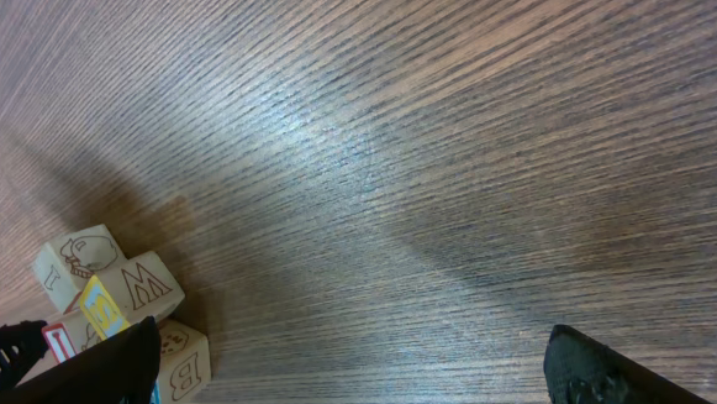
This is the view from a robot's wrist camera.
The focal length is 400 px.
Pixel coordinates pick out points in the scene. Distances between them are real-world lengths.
dist the spot at <66, 227> to the spot at <16, 11> - 119 mm
viewer distance to the spot at <136, 152> - 185 mm
proximity winner the spot at <201, 37> vs the spot at <66, 227> - the spot at <201, 37>
camera proximity the spot at <16, 11> vs the spot at <512, 314> - the spot at <512, 314>
distance camera to the spot at <433, 289> - 133 mm
depth reading for the spot at <602, 68> - 96 mm
straight-line distance the spot at <433, 289> to the spot at <201, 37> - 125 mm
